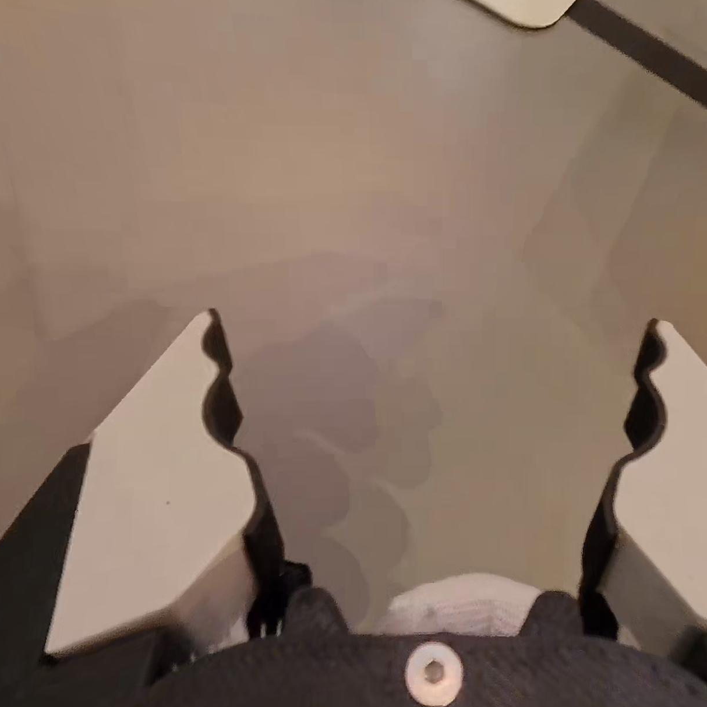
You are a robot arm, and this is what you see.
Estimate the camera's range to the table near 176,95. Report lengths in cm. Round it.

approximately 25 centimeters

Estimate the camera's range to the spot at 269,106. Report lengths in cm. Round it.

approximately 26 centimeters

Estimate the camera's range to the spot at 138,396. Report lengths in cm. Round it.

approximately 10 centimeters

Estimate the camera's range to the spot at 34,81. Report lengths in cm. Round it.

approximately 25 centimeters

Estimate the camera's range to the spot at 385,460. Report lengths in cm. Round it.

approximately 18 centimeters

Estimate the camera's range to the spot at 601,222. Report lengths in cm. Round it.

approximately 24 centimeters

